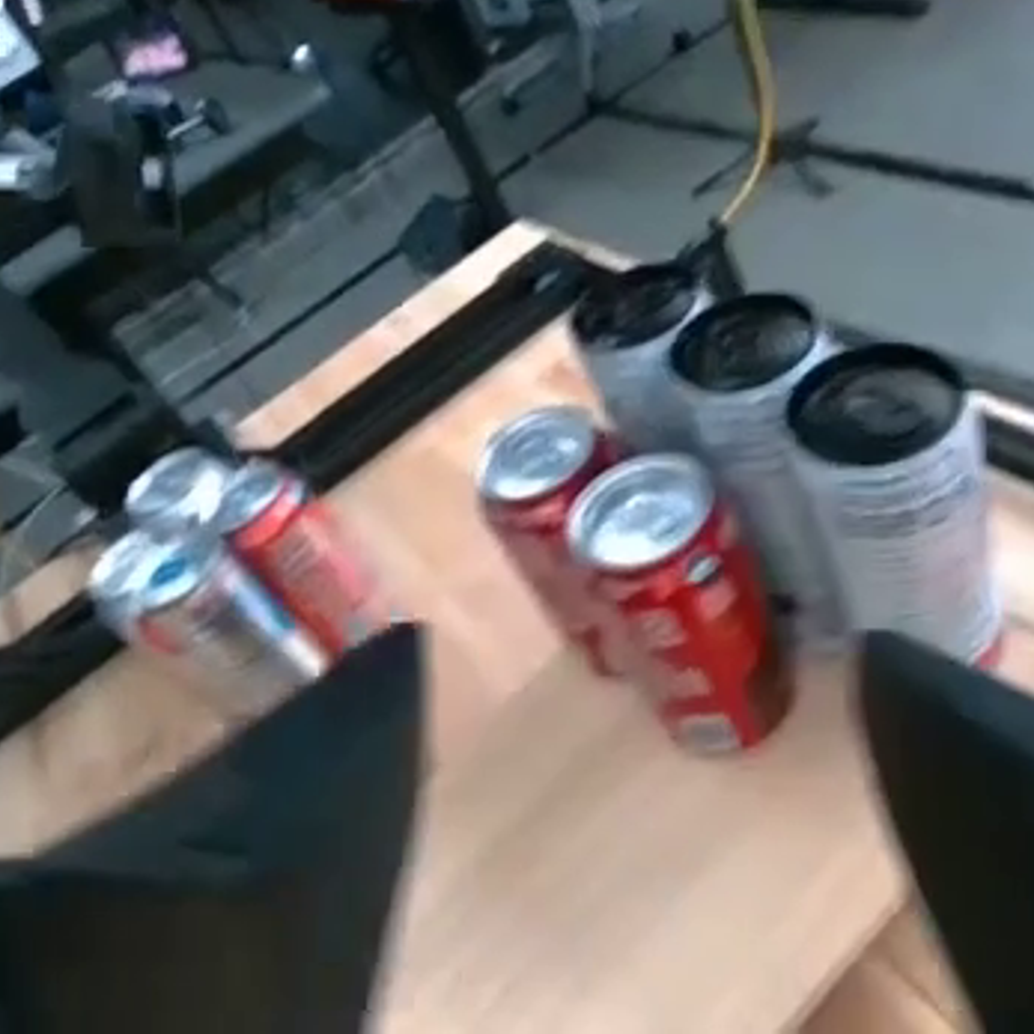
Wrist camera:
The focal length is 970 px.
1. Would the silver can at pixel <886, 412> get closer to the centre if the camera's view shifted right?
yes
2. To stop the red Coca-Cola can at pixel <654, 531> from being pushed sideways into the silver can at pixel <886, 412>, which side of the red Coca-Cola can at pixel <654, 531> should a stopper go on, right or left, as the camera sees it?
right
